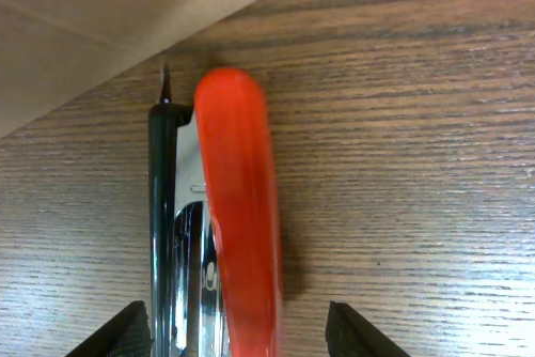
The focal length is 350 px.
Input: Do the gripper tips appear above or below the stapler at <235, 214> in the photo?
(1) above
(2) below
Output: 2
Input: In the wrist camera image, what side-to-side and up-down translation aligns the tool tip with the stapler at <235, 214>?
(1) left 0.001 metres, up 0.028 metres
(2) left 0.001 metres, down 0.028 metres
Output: 1
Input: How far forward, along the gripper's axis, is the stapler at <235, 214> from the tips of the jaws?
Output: 0.007 metres
